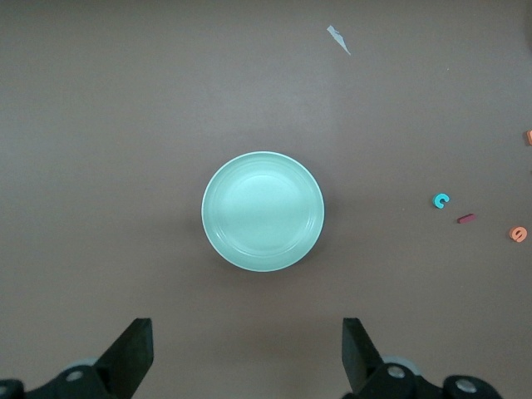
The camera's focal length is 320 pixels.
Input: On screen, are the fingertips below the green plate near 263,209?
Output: Yes.
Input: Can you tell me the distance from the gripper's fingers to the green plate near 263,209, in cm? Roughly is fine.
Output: 38 centimetres.
